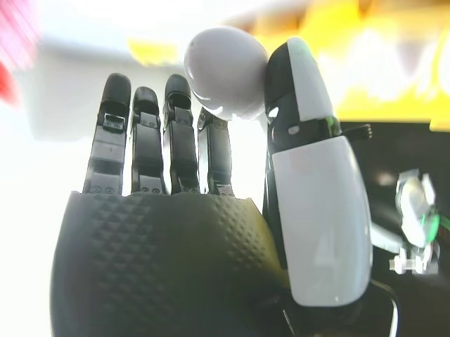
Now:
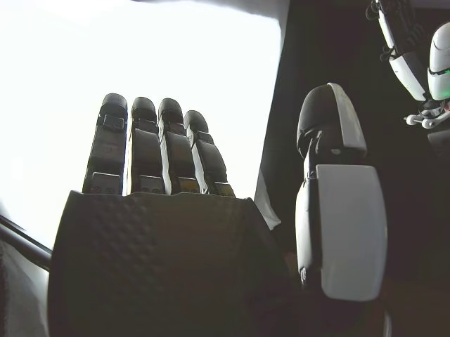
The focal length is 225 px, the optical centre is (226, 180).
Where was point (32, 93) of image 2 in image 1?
[37, 239]
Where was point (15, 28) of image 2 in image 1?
[24, 186]
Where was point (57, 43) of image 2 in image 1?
[62, 191]
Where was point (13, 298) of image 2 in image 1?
out of view
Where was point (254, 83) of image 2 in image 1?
[249, 184]
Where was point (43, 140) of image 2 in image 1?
[46, 281]
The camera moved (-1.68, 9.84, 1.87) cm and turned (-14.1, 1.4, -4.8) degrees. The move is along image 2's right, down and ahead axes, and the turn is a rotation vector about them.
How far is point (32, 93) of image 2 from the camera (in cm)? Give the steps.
In image 1: (37, 239)
Lens distortion: too large to triangulate
Estimated depth ≈ 26.9 cm
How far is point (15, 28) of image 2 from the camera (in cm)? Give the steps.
In image 1: (24, 186)
Lens distortion: too large to triangulate
Estimated depth ≈ 24.2 cm
